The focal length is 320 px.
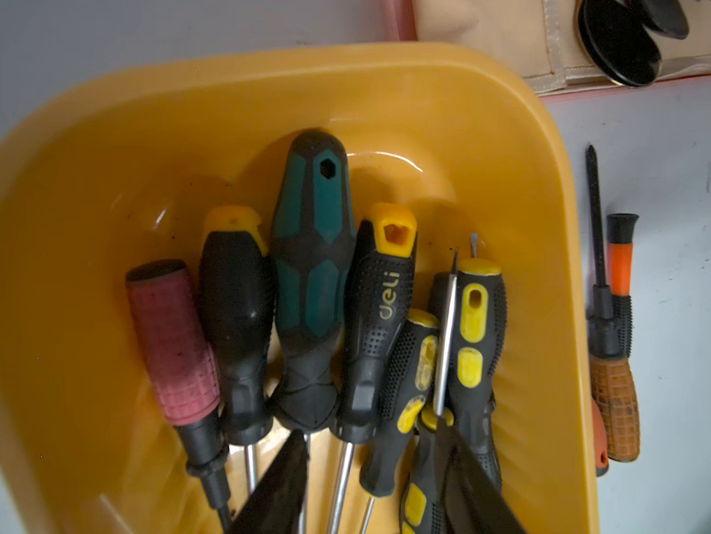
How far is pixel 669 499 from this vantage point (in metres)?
0.265

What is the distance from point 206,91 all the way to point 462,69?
6.7 centimetres

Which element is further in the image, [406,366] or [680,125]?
[680,125]

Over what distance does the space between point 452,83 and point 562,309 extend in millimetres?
83

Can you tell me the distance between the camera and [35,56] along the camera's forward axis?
0.369 feet

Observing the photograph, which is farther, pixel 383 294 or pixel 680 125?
pixel 680 125

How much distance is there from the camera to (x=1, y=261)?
7.3 centimetres

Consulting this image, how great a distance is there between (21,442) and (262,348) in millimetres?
63

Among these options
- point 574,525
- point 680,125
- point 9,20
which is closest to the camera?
point 9,20

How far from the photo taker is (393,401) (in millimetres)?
143

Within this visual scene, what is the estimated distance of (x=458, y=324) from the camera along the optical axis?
0.439 ft

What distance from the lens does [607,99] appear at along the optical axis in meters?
0.186

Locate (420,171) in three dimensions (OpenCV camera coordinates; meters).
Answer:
(0.031, -0.043, 0.153)

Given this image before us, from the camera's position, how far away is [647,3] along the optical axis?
16.2cm

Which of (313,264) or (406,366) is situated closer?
(313,264)

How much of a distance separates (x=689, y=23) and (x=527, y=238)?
0.200 m

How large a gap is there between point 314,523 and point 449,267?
13.7 cm

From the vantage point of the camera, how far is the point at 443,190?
15.4 centimetres

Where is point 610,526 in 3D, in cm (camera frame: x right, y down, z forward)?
(19.7, 18.6, 24.5)

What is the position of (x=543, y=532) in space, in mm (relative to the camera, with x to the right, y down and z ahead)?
(92, 121, 157)

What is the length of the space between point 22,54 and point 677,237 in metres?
0.365

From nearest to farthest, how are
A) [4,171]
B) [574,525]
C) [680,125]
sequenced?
1. [4,171]
2. [574,525]
3. [680,125]

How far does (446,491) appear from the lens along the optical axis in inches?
3.31
